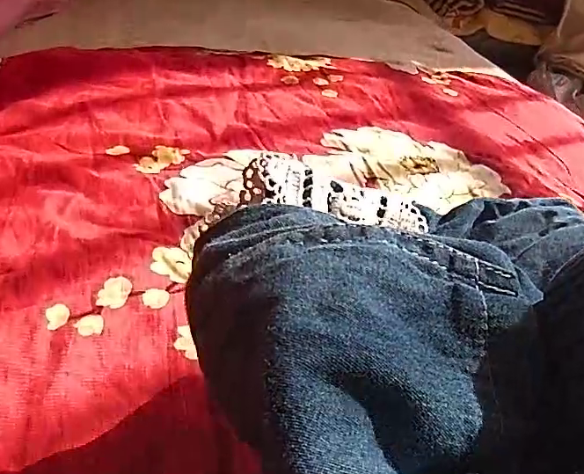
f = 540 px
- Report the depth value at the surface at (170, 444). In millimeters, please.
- 214 millimeters
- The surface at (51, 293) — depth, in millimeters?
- 278 millimeters
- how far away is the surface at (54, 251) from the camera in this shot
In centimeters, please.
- 30.2 centimeters
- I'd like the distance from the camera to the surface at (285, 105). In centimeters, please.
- 52.5 centimeters
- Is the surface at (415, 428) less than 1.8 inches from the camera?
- No
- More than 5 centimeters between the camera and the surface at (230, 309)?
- Yes
